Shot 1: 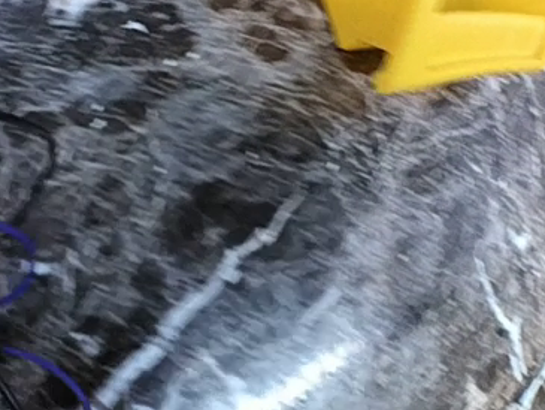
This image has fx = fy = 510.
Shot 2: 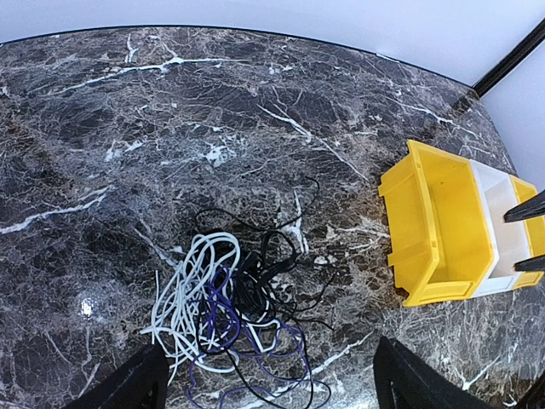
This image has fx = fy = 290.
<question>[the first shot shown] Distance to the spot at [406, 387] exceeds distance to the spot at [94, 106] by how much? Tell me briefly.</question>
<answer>Looks like 4.4 cm.</answer>
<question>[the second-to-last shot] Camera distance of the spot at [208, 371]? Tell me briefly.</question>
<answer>Estimated at 15.0 cm.</answer>
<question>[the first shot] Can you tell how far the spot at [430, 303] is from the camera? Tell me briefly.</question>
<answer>Around 19.9 cm.</answer>
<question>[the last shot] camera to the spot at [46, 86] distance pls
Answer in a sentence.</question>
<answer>It's roughly 28.6 cm from the lens.</answer>
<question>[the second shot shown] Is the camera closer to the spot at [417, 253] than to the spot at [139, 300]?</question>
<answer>No.</answer>
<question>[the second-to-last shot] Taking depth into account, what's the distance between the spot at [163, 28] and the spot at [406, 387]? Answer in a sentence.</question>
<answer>They're about 15.9 cm apart.</answer>
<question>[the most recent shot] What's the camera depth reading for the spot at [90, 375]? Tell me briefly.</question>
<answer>Around 19.6 cm.</answer>
